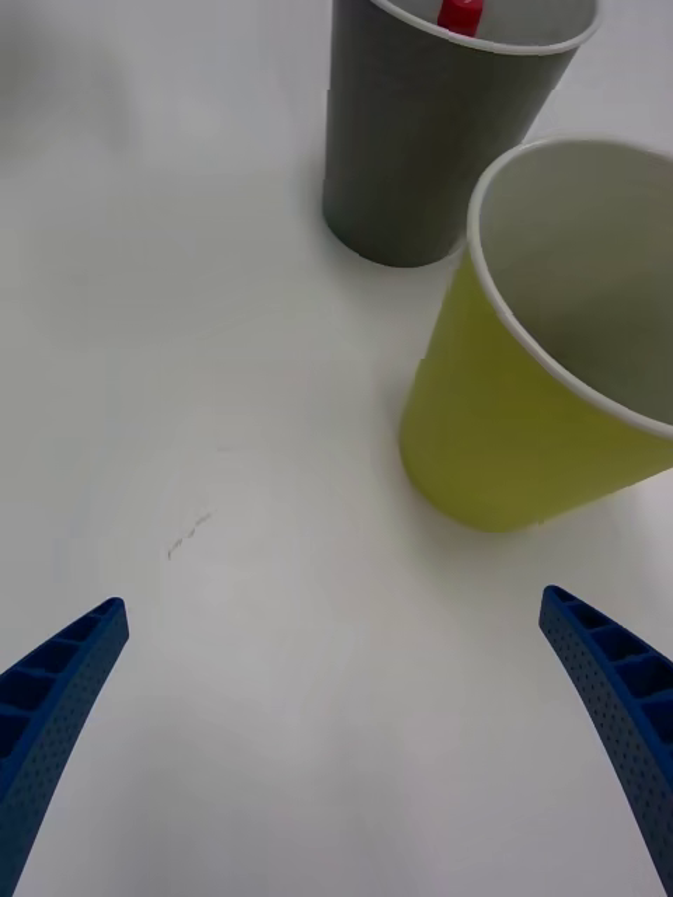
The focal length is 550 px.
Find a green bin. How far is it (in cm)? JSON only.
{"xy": [506, 436], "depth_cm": 31.1}
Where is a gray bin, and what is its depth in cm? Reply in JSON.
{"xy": [407, 154], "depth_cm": 43.8}
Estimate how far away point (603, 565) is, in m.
0.46
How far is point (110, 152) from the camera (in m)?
0.55
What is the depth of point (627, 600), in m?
0.45
